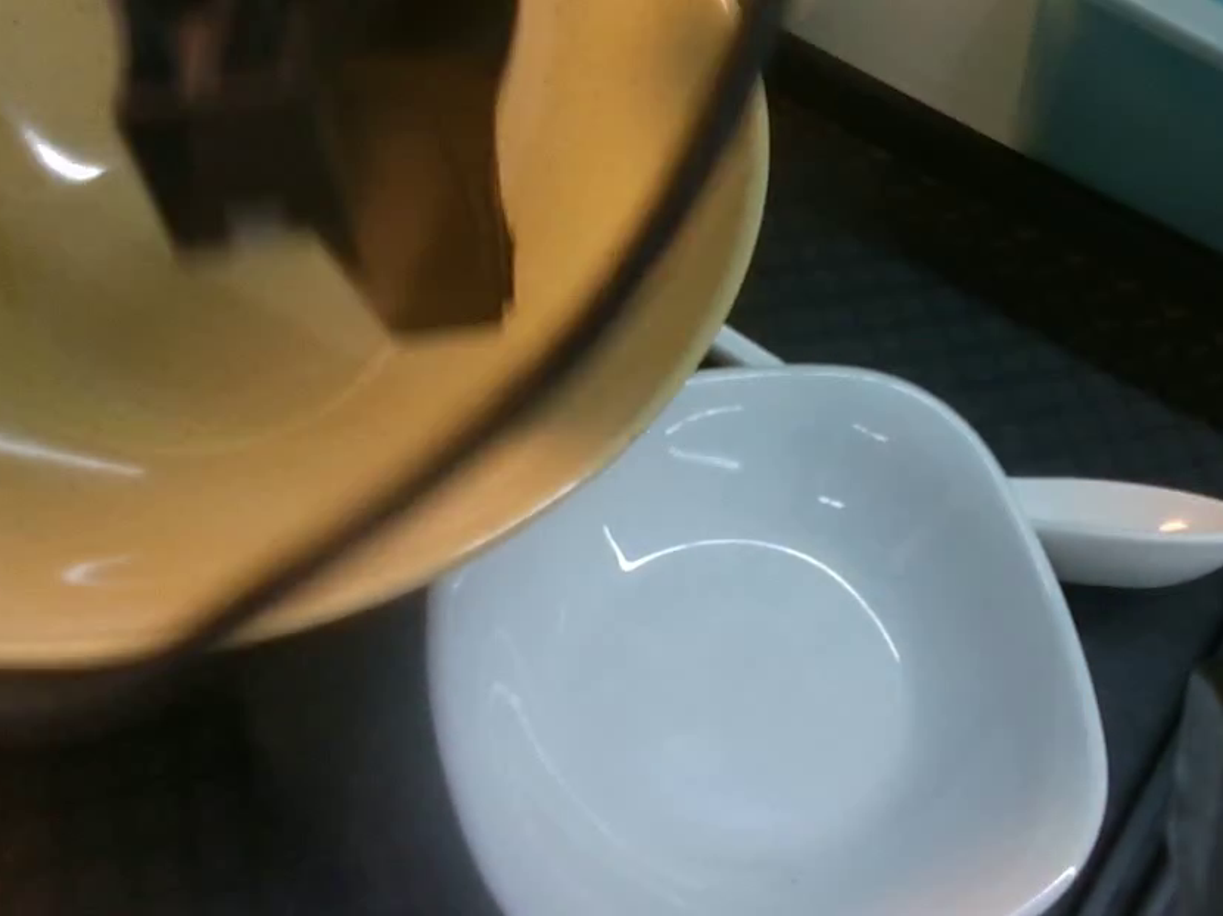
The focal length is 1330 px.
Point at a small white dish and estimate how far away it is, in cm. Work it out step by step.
Position in the image: (771, 722)
Edges: (428, 641), (1076, 641)
Apparent size = 1076 - 428 = 648 px
True size ≈ 13.3 cm
Distance = focal length × true size / apparent size = 1330 × 13.3 / 648 = 27.3 cm
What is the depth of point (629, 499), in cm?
29.5
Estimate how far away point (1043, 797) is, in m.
0.27
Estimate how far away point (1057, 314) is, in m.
0.37
